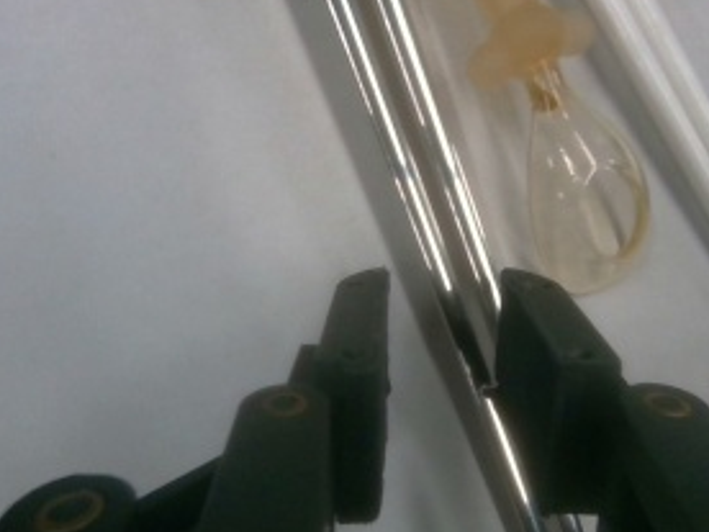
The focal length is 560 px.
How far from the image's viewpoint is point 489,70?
0.110m

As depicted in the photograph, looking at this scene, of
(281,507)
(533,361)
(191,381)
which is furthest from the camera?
(191,381)

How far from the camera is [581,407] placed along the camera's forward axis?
7.0 cm

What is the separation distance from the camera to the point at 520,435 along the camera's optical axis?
8.5 centimetres

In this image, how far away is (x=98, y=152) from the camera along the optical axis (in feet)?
0.402

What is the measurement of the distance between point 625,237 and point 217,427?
0.325 feet

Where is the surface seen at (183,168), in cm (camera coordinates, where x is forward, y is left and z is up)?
(12.3, 3.6, 2.1)

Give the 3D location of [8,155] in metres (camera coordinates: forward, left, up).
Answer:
(0.122, 0.072, 0.023)

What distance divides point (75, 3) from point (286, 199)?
6.1 cm

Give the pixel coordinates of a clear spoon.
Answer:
(584, 199)

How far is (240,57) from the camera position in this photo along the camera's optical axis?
0.410 ft

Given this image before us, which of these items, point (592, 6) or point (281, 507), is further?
point (592, 6)

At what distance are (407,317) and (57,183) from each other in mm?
79

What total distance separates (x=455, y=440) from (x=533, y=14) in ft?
0.296

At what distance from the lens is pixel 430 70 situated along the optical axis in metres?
0.126

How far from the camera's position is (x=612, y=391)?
69mm

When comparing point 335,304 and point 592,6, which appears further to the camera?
point 592,6

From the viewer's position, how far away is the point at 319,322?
4.78 inches
